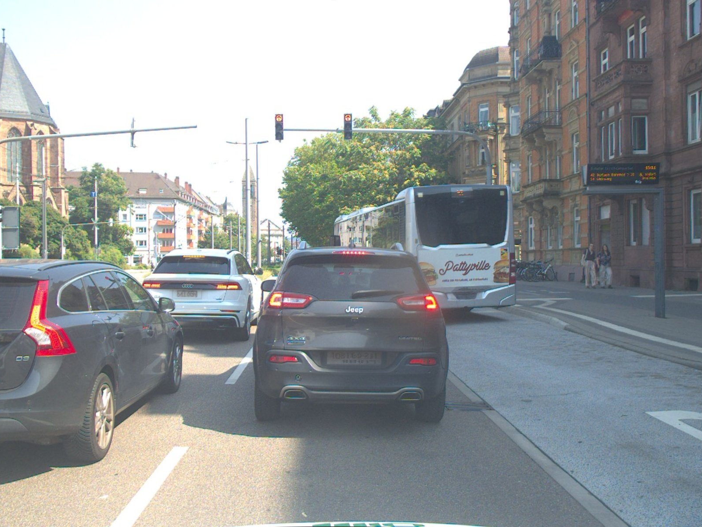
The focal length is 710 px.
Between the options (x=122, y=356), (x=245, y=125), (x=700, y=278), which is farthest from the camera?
(x=245, y=125)

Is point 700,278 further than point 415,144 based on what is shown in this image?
No

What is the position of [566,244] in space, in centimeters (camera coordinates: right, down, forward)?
(1170, -96, 3891)

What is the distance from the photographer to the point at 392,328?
612 centimetres

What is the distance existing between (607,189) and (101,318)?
13.1 metres

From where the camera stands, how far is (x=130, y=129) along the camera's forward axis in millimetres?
23336

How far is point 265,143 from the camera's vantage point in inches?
1766

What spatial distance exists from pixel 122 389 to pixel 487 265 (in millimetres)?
11055

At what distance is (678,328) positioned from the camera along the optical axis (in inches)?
534

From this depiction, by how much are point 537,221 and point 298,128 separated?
23905 mm

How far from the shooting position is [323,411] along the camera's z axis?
6.00 metres

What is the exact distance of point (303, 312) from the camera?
6.12m

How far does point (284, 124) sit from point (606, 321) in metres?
12.7

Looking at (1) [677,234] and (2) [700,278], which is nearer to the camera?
(2) [700,278]

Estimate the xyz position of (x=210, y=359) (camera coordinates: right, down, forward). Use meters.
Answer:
(-2.16, 1.40, 10.82)

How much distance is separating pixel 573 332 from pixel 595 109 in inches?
803

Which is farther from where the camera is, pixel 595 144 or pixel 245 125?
pixel 245 125

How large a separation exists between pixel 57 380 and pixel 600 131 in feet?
98.3

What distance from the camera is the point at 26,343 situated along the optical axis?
4.61 meters

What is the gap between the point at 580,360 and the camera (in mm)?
10289

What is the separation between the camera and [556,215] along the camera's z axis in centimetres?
3965

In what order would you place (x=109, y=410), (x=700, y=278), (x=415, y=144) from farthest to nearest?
(x=415, y=144), (x=700, y=278), (x=109, y=410)

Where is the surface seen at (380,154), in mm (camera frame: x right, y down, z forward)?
(2645, -9336, 63590)
